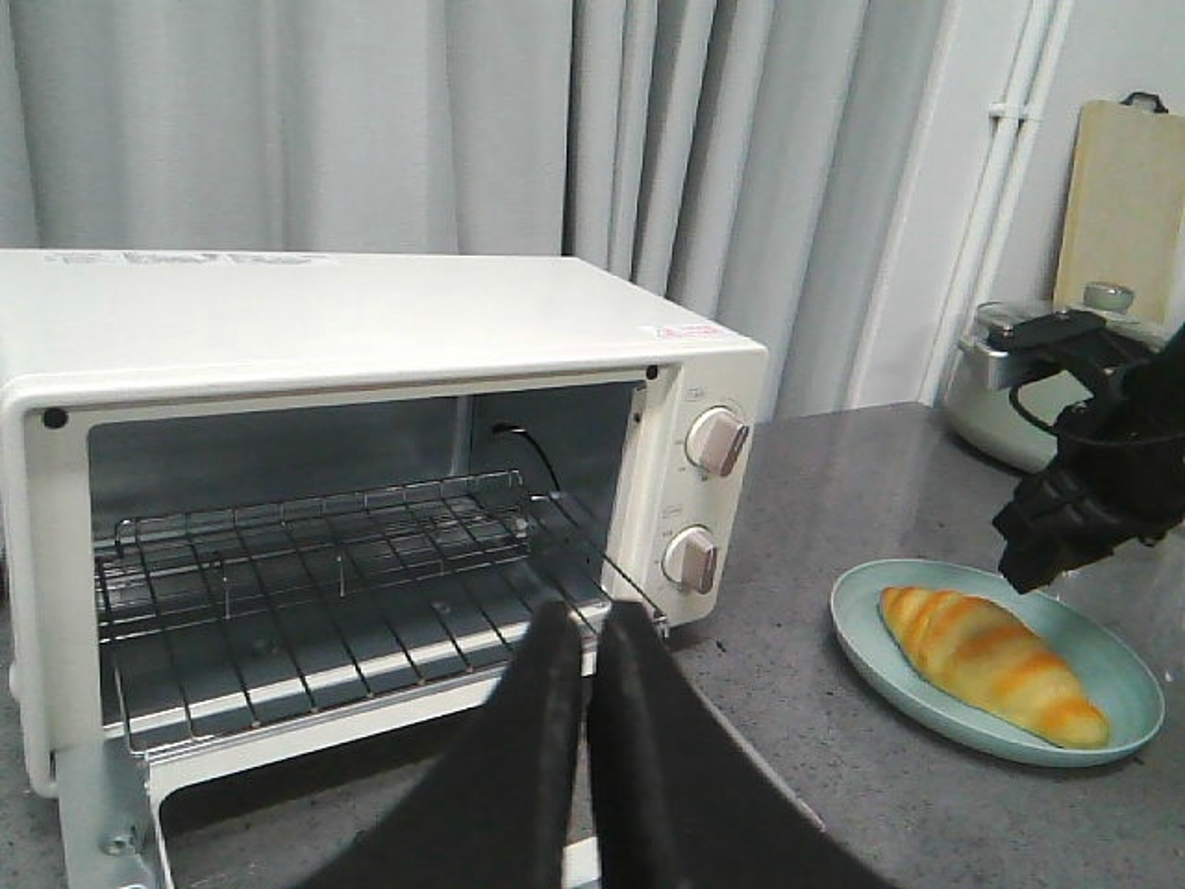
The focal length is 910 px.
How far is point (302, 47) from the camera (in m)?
0.620
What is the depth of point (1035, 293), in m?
1.136
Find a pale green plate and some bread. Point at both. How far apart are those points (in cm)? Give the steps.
Pale green plate: at (1117, 680), depth ≈ 59.4 cm
Bread: at (960, 639), depth ≈ 56.9 cm
Offset in the image plane ≈ 11.6 cm
Depth offset = 59.4 - 56.9 = 2.5 cm
Total distance = sqrt(offset in the image plane^2 + depth offset^2) = sqrt(11.6^2 + 2.5^2) = 11.9 cm
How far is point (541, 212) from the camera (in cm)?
75.9
